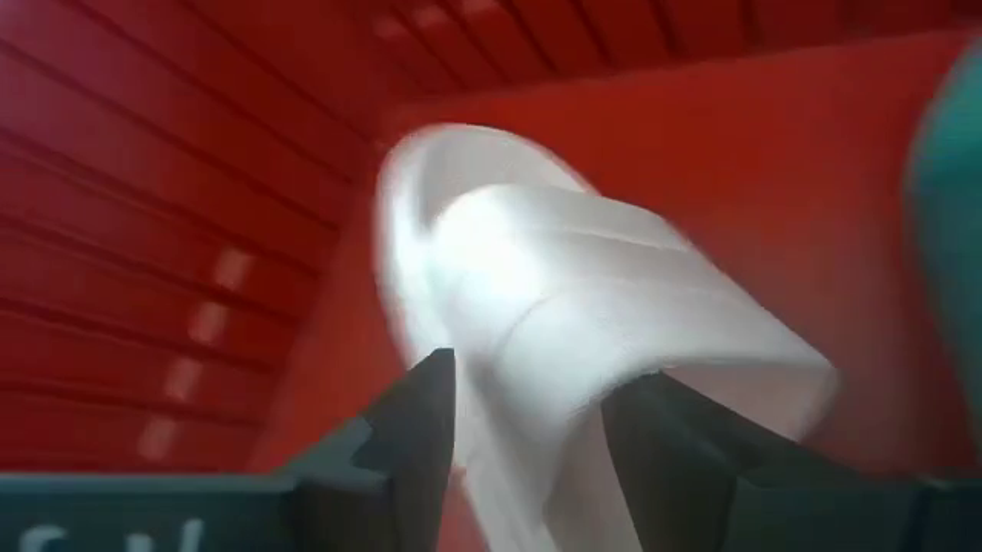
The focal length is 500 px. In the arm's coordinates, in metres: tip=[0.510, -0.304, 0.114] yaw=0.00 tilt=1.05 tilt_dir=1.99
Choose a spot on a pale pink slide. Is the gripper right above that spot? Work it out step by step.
Pale pink slide: at (591, 345)
Where the gripper would land: (536, 363)
Offset right in the image ~ 0.014 m
Offset up in the image ~ 0.000 m
Image right, in the arm's axes = (cos(yaw), sin(yaw)) = (cos(0.00), sin(0.00)) = (1.000, 0.000)
Image up, in the arm's axes = (-sin(yaw), cos(yaw)) = (0.000, 1.000)
Move = offset right * image right + offset up * image up = 0.014 * (1.000, 0.000) + 0.000 * (0.000, 1.000) = (0.014, 0.000) m
New position = tip + move = (0.510, -0.304) + (0.014, 0.000) = (0.524, -0.304) m
Distance to move = sqrt(0.014**2 + 0.000**2) = 0.014 m
Lined up (within 0.02 m)? 0.014 < 0.02, so yes
